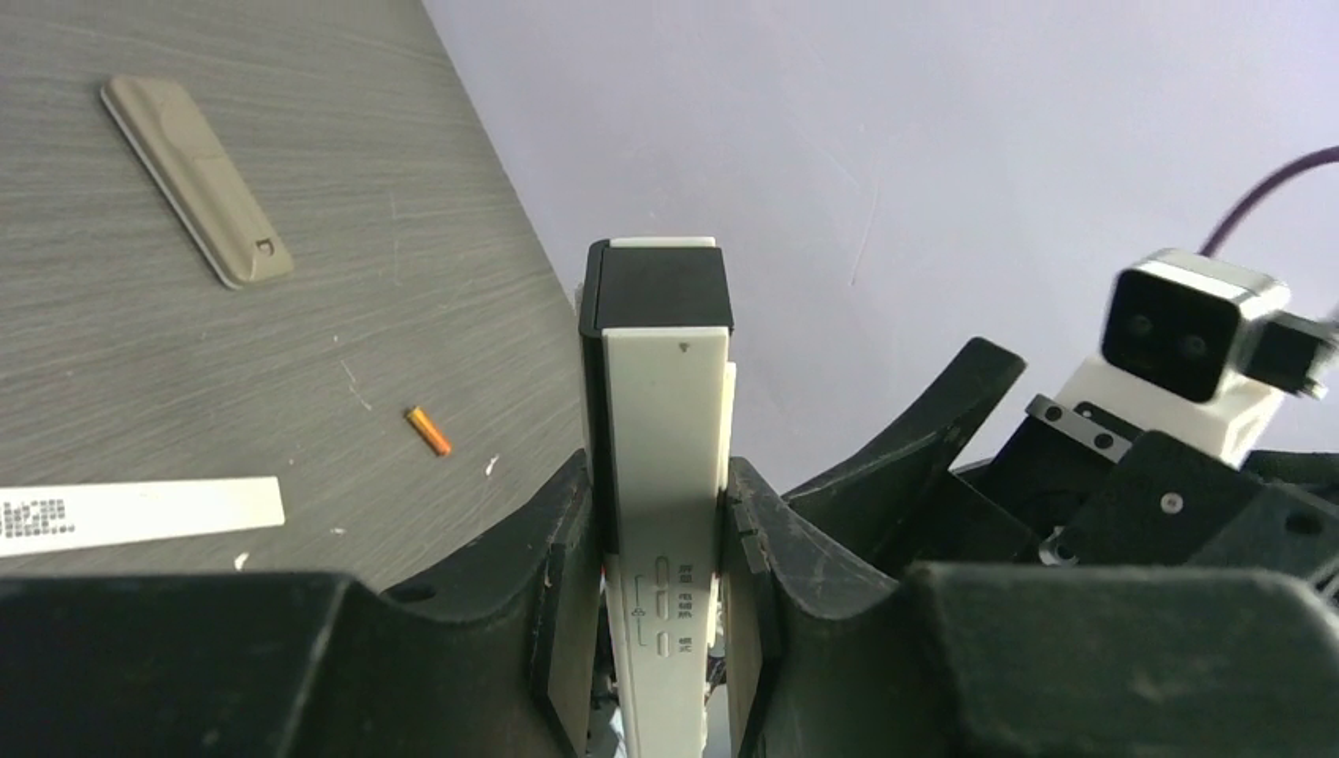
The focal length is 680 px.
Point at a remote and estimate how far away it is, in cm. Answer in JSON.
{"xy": [660, 363], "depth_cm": 10.3}
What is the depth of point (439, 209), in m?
0.649
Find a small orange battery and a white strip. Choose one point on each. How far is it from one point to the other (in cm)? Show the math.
Small orange battery: pixel (427, 431), depth ≈ 51.1 cm
White strip: pixel (144, 512), depth ≈ 32.3 cm
Difference across the image ≈ 7.4 cm
Depth difference = 51.1 − 32.3 = 18.8 cm
Distance = √(difference across the image² + depth difference²) = √(7.4² + 18.8²) = 20.2 cm
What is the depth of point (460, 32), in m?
0.783
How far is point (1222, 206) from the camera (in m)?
0.672
